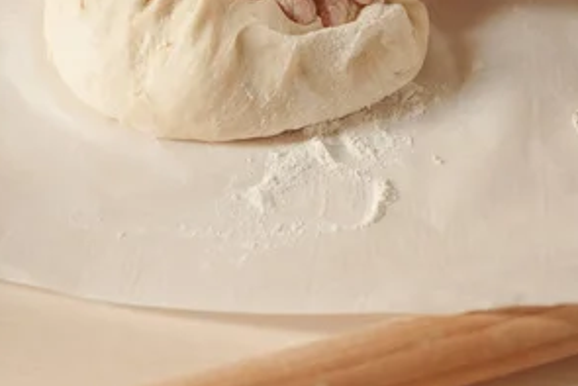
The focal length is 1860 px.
The depth at the ball of dough seen at (210, 36) is 107.4 cm.
The spot at (69, 226) lies at roughly 103.5 cm from the camera.
In the real scene, the spot at (69, 226) and the ball of dough seen at (210, 36) are separated by 13.9 cm, point to point.
The spot at (112, 257) has a depth from the camera of 102.0 cm.
The z-distance from the camera to the spot at (271, 185) is 106.4 cm.
